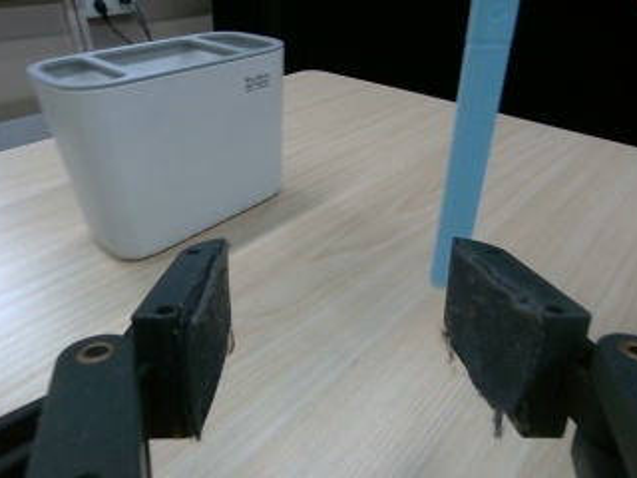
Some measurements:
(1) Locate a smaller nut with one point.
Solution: smaller nut not found
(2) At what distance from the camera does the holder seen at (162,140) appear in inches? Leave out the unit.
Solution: 9.6
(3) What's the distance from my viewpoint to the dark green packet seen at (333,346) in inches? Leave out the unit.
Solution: not visible
